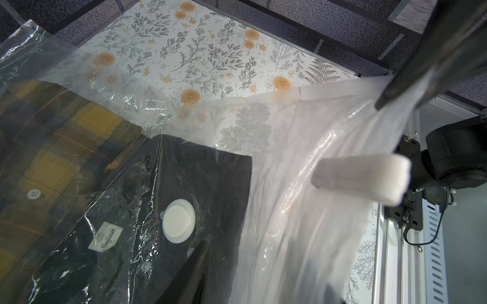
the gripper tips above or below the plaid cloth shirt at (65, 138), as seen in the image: below
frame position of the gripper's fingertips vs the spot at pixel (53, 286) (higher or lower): higher
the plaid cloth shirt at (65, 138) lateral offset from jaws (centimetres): left by 25.5
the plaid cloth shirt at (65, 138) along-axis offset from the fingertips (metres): 0.160
